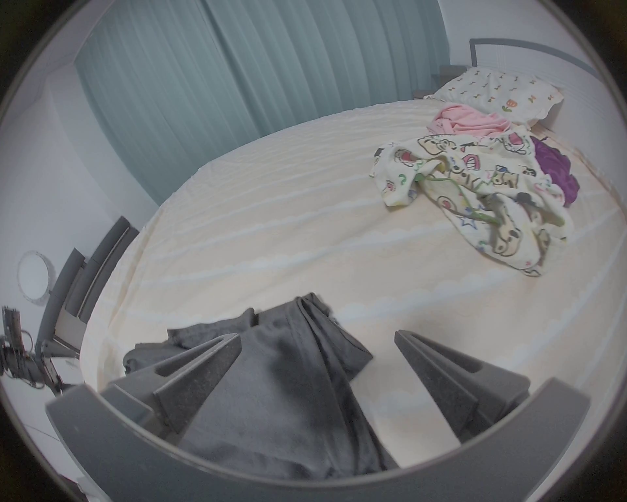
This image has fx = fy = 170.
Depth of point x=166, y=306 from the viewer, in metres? 0.224
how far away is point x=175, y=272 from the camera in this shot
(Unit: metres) 0.275
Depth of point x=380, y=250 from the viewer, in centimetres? 17.5
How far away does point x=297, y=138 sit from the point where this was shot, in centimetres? 60.9
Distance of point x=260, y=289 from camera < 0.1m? No
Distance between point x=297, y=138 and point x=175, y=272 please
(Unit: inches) 24.9
